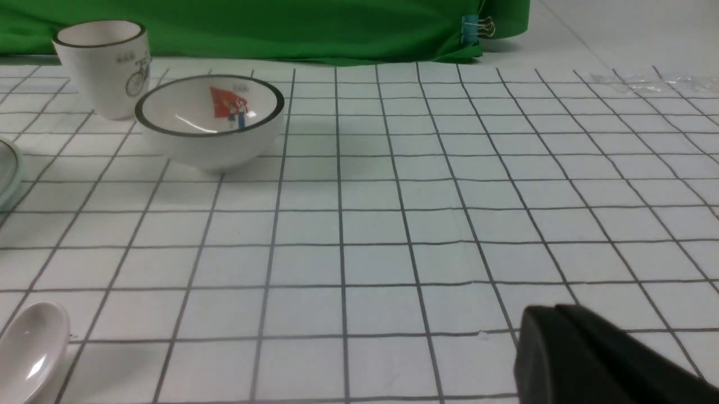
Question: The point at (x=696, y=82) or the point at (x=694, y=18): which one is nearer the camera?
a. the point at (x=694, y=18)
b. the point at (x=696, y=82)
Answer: b

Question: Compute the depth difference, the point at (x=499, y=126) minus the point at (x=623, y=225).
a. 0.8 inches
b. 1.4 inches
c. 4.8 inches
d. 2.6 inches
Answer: c

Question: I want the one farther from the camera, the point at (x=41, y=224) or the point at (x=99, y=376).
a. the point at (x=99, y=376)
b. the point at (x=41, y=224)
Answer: b

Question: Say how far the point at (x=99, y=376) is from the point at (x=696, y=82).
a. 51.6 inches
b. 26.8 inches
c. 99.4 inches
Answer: b

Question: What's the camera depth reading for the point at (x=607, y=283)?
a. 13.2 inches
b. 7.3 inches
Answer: a

